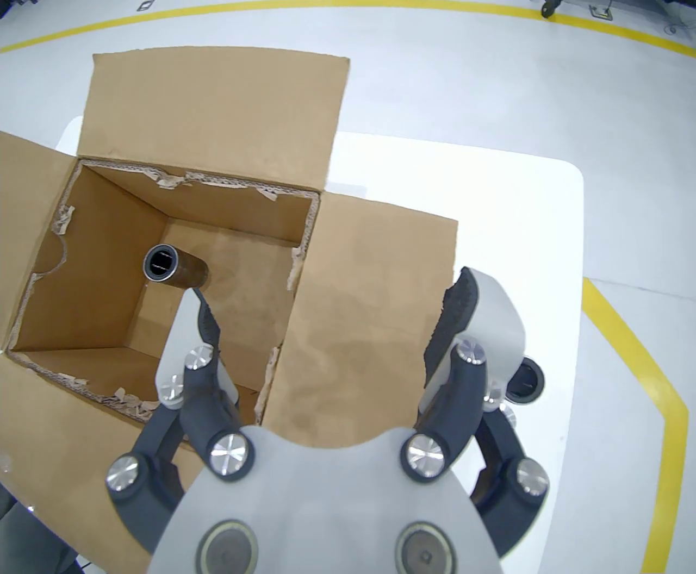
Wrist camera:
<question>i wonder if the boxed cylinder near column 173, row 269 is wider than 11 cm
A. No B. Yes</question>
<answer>A.</answer>
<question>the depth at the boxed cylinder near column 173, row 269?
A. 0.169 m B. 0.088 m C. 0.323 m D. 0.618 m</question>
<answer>C.</answer>
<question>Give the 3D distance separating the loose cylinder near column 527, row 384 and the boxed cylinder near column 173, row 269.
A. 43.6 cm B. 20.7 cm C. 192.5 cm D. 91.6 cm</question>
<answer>A.</answer>
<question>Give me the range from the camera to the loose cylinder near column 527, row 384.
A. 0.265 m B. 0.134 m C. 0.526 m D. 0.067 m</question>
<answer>A.</answer>
